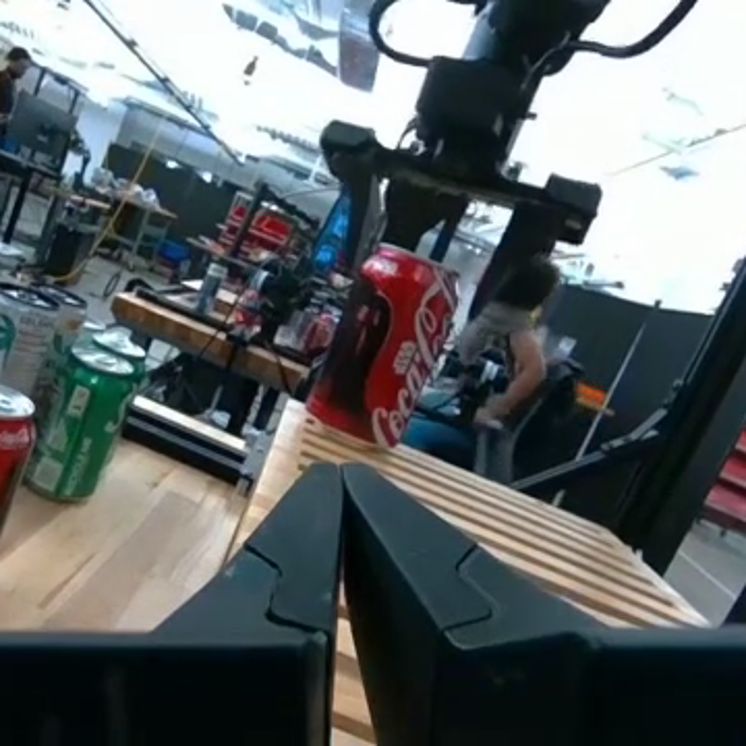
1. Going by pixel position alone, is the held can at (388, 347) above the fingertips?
yes
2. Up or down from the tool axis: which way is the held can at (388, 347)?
down
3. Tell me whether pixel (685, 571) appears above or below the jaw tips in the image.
below
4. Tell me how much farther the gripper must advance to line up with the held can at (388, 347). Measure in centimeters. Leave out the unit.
30.6
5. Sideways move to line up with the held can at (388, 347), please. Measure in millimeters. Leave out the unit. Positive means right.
+55
